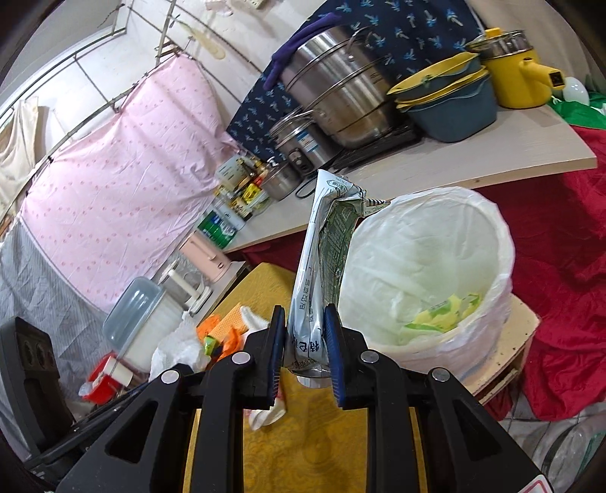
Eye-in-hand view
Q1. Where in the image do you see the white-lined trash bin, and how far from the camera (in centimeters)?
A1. (427, 266), 39 cm

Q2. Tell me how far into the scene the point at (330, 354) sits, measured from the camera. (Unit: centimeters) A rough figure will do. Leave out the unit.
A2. 9

